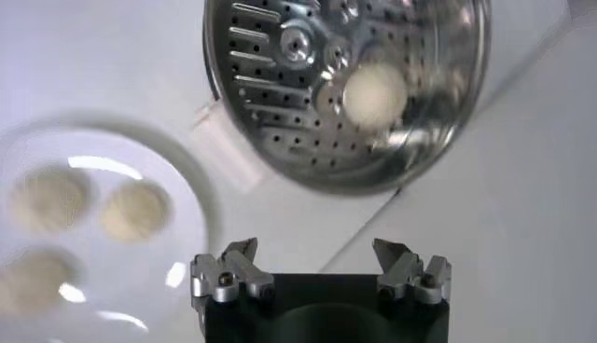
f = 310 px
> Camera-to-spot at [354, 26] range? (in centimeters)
~35.1 cm
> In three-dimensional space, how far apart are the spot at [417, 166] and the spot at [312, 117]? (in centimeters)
~13.0 cm
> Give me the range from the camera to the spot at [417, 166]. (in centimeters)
~33.1 cm
